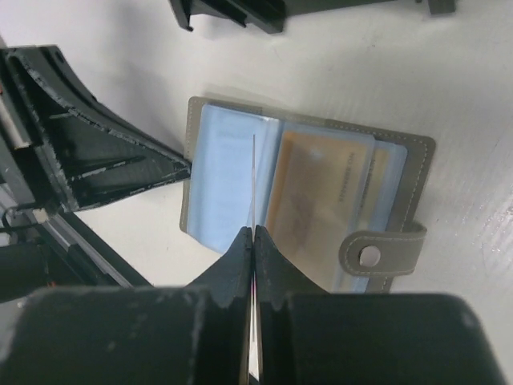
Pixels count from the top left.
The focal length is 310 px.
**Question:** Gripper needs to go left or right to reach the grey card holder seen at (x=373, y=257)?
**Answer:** right

